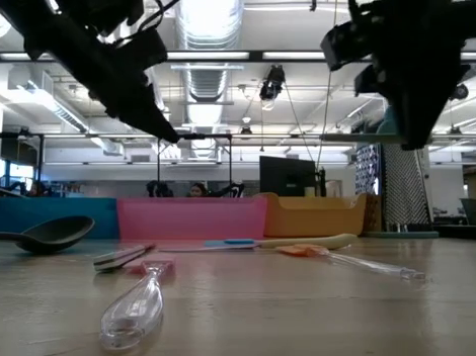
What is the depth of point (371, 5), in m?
0.28
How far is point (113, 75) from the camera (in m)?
0.34
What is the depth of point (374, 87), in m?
0.35
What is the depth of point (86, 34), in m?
0.40
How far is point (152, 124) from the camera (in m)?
0.41
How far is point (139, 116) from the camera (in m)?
0.40
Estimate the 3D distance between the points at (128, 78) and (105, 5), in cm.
13.1
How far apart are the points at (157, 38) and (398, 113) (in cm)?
28.2
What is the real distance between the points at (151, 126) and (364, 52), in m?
0.24
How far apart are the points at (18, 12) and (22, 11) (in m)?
0.005
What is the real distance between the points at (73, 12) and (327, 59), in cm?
31.0
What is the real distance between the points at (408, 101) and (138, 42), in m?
0.30
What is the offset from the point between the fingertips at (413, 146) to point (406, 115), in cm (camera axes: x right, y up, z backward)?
-1.2, 2.8, 0.8
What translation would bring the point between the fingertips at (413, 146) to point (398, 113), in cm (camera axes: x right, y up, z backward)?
-1.0, 3.3, -0.7
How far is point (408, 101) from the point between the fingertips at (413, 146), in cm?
4.6
